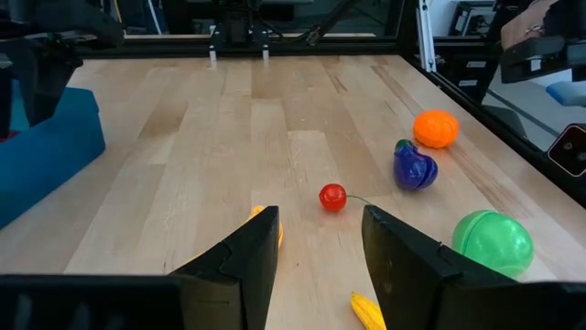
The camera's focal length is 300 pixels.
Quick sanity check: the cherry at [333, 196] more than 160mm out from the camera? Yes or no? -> yes
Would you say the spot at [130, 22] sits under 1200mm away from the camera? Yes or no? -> no
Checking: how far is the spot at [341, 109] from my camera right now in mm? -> about 440mm
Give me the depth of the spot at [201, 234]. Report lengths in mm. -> about 251mm
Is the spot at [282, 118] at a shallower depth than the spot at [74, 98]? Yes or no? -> no
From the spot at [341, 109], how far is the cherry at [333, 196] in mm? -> about 212mm
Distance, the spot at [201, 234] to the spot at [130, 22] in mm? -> about 2402mm
